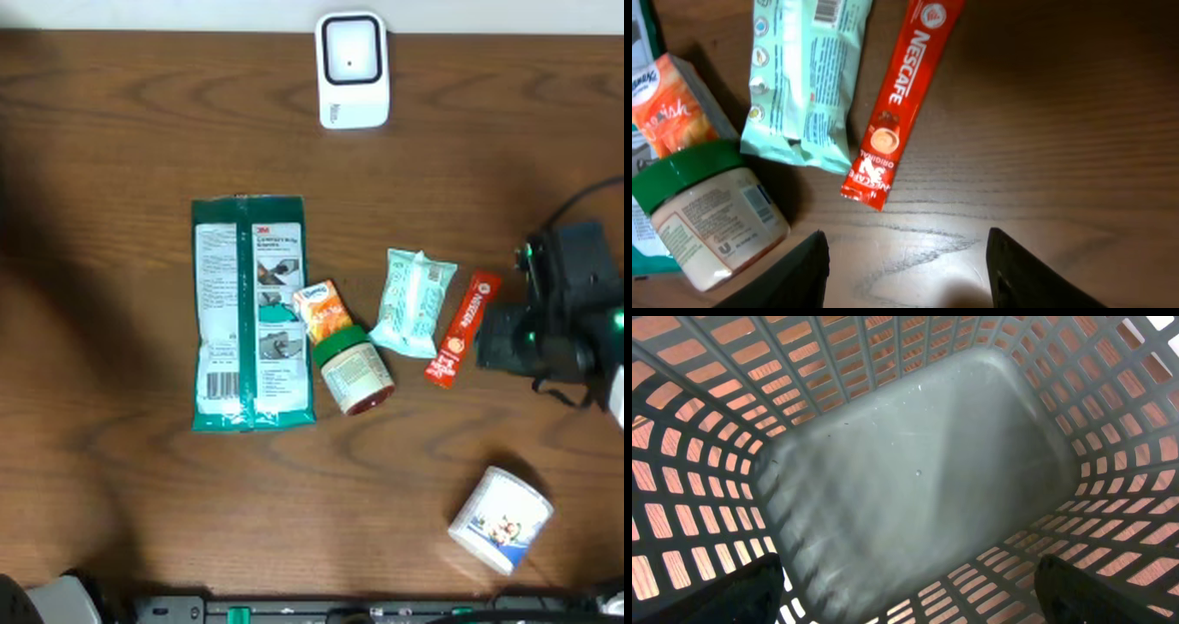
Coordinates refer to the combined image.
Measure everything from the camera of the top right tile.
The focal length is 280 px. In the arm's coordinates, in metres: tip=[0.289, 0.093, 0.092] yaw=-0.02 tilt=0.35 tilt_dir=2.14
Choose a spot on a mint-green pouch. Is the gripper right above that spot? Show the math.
Mint-green pouch: pixel (803, 77)
Going straight down, the gripper lands at: (933, 181)
Offset right in the picture ~ -0.081 m
Offset up in the picture ~ 0.071 m
Picture right, in the arm's axes = (cos(yaw), sin(yaw)) = (cos(-0.02), sin(-0.02)) = (1.000, -0.020)
Picture up, in the arm's axes = (-sin(yaw), cos(yaw)) = (0.020, 1.000)
Move = offset right * picture right + offset up * picture up = -0.081 * (1.000, -0.020) + 0.071 * (0.020, 1.000) = (-0.080, 0.073) m
Goal = tip + move = (0.289, 0.093) + (-0.080, 0.073) = (0.209, 0.166) m
Distance to move = sqrt((-0.080)**2 + 0.073**2) = 0.108 m
Lined up (within 0.02 m)? 0.108 >= 0.02, so no
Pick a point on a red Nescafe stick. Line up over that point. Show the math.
Red Nescafe stick: pixel (901, 102)
Going straight down, the gripper lands at: (933, 181)
Offset right in the picture ~ -0.020 m
Offset up in the picture ~ 0.056 m
Picture right, in the arm's axes = (cos(yaw), sin(yaw)) = (cos(-0.02), sin(-0.02)) = (1.000, -0.020)
Picture up, in the arm's axes = (-sin(yaw), cos(yaw)) = (0.020, 1.000)
Move = offset right * picture right + offset up * picture up = -0.020 * (1.000, -0.020) + 0.056 * (0.020, 1.000) = (-0.019, 0.056) m
Goal = tip + move = (0.289, 0.093) + (-0.019, 0.056) = (0.270, 0.149) m
Distance to move = sqrt((-0.019)**2 + 0.056**2) = 0.059 m
Already lined up (within 0.02 m)? 0.059 >= 0.02, so no
